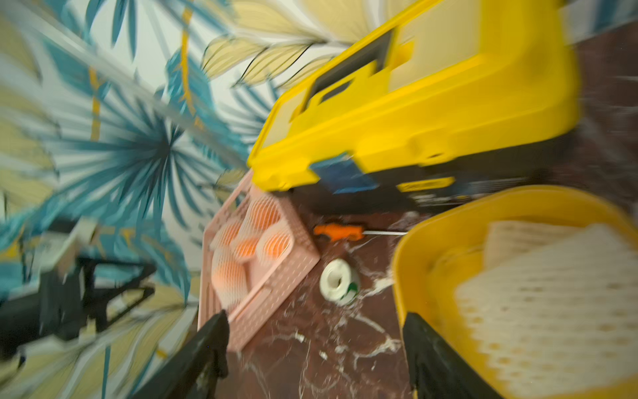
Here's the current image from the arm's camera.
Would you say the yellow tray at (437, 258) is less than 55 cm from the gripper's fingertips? Yes.
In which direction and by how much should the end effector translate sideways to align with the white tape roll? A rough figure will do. It comes to 4 cm to the right.
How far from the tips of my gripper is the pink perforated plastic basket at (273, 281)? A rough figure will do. 29 cm, roughly.
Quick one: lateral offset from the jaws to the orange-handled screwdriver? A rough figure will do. Roughly 4 cm to the right.
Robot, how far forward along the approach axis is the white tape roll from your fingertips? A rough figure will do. Around 18 cm to go.
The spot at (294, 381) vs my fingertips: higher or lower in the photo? In the photo, the spot at (294, 381) appears lower than the fingertips.
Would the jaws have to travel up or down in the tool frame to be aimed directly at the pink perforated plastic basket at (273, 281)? You'd move down.
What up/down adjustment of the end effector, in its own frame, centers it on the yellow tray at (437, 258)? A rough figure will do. Move the gripper 9 cm down.
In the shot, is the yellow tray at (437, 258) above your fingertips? Yes.
